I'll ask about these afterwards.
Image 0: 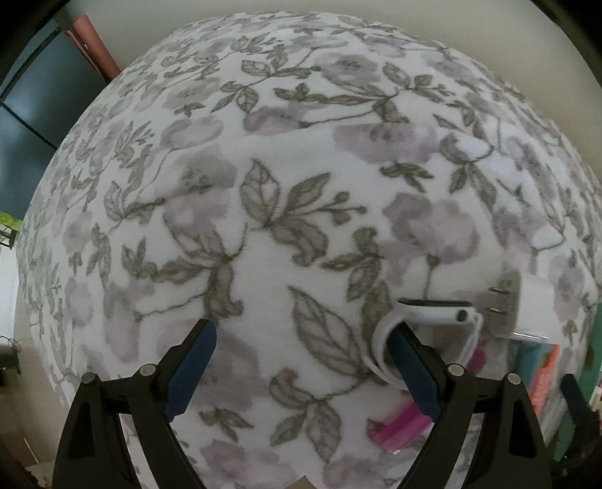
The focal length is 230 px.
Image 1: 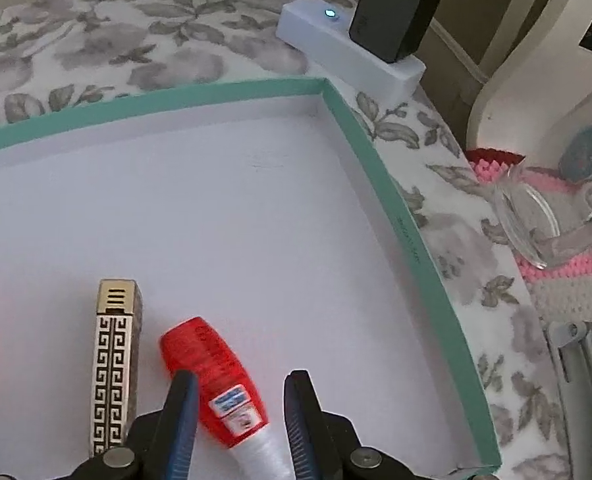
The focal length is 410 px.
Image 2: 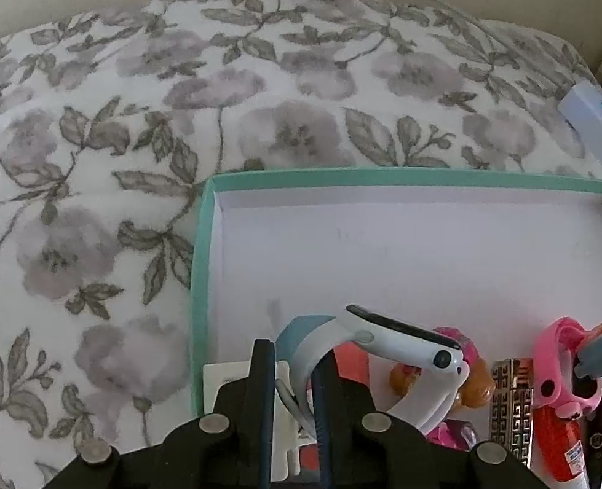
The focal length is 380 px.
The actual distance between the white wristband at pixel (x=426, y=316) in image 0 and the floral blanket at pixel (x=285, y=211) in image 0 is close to 9.6 centimeters.
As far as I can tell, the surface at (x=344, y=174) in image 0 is 14.0 centimeters from the camera.
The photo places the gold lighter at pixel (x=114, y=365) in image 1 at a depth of 13.6 centimeters.
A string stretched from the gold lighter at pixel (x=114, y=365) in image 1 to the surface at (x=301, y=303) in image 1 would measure 8.9 centimeters.
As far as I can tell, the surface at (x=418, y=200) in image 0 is 13.2 centimeters from the camera.
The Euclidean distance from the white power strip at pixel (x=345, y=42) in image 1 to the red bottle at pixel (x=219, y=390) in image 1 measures 24.5 centimeters.
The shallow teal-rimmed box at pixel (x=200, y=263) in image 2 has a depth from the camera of 16.9 centimeters.
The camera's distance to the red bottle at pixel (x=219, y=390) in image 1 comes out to 14.1 centimeters.
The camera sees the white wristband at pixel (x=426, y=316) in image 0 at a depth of 9.0 centimeters.
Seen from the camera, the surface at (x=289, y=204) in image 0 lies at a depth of 13.8 centimeters.
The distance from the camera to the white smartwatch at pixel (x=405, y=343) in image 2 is 10.0 centimeters.
